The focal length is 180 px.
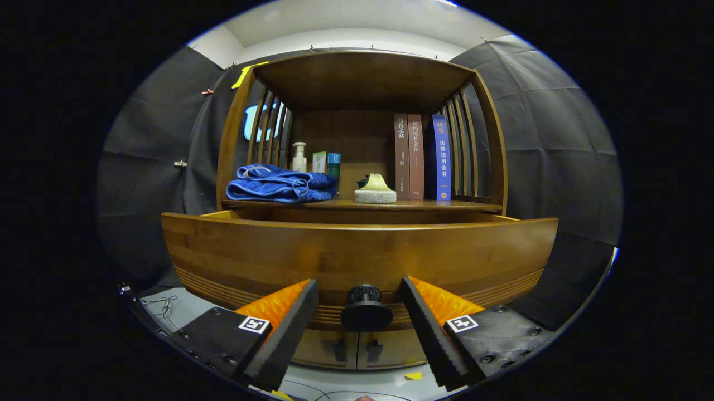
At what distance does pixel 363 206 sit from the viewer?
27.3cm

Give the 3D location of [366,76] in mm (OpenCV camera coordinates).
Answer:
(15, -395, 356)

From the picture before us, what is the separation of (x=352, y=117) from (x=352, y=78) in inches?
8.55

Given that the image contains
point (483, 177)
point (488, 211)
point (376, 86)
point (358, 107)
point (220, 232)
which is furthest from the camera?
point (483, 177)

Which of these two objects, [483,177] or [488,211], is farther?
[483,177]

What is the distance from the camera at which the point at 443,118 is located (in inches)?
16.30

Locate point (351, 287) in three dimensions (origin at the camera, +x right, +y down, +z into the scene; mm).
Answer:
(-8, 74, 136)

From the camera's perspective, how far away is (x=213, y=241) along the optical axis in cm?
13.1

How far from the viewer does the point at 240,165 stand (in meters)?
0.845

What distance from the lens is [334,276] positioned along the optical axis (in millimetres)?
136

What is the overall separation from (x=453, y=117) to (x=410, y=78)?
192 millimetres

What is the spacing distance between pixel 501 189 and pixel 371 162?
16.83 inches

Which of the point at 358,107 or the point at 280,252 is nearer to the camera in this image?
the point at 280,252

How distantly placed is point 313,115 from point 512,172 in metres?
0.934

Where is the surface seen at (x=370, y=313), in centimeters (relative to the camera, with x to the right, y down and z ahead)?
(0.6, 8.1, 10.3)

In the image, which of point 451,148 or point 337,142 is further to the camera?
point 337,142

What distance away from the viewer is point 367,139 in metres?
0.594

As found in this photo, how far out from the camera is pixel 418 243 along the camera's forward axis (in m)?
0.135

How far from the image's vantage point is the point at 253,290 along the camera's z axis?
13.5cm

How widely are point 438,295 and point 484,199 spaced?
33.3 cm

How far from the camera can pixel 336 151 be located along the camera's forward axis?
1.963 feet

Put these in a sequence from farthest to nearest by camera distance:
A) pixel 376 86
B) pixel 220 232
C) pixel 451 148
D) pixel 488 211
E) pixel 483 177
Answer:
pixel 483 177
pixel 451 148
pixel 376 86
pixel 488 211
pixel 220 232

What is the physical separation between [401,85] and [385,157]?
0.956ft
